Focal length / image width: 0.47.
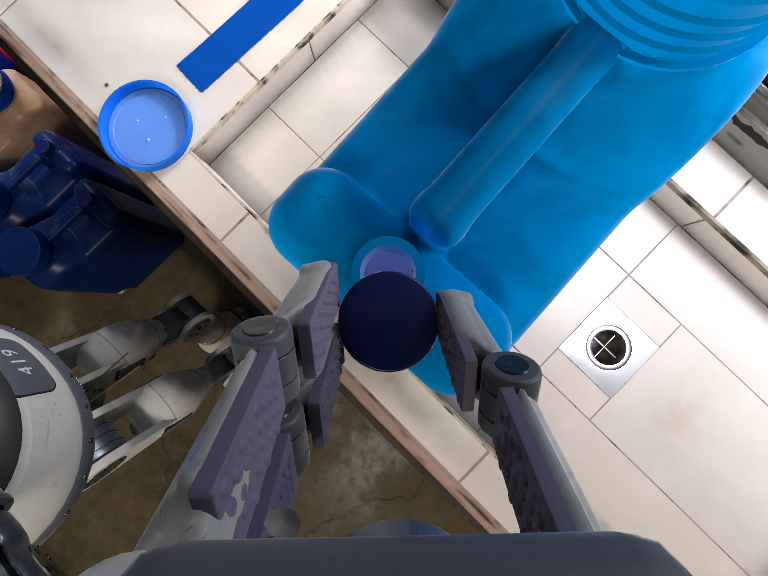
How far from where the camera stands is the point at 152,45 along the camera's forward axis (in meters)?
0.511

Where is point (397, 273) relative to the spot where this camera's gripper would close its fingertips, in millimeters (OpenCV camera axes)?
(3, -22, 10)

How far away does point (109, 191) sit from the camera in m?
1.076

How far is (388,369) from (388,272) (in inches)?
1.44

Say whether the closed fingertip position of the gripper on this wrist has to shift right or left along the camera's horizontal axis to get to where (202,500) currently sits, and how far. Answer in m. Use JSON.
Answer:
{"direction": "left", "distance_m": 0.027}

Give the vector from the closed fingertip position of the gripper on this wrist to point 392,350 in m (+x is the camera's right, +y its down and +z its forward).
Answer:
(0.001, 0.007, 0.009)

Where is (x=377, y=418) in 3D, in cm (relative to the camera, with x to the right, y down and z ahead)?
(-0.8, 16.8, 47.9)

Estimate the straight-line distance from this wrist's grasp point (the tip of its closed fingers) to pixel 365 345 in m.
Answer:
0.014

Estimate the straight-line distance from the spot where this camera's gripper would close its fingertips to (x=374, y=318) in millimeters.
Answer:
12

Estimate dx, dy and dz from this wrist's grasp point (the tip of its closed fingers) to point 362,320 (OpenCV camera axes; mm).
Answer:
(-10, -5, 9)

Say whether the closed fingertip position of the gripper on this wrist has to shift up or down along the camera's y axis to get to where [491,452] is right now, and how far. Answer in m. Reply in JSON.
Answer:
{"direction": "down", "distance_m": 0.192}

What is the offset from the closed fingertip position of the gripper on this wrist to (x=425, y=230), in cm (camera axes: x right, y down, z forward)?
(1.8, -4.4, 4.4)

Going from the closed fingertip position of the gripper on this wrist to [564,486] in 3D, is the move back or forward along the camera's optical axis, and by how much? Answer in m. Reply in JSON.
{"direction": "back", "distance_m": 0.066}

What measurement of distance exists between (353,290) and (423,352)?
0.035 metres

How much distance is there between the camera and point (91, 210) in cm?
102.1

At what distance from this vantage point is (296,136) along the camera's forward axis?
1.809ft

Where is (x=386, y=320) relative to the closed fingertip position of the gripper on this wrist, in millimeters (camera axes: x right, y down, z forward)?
(-1, -5, 9)

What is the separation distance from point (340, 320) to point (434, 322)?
3.6 cm

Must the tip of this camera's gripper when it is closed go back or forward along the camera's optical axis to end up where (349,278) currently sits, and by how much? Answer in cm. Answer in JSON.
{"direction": "forward", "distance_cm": 5.8}

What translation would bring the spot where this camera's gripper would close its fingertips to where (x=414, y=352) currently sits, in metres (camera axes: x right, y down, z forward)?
(0.010, 0.007, 0.009)
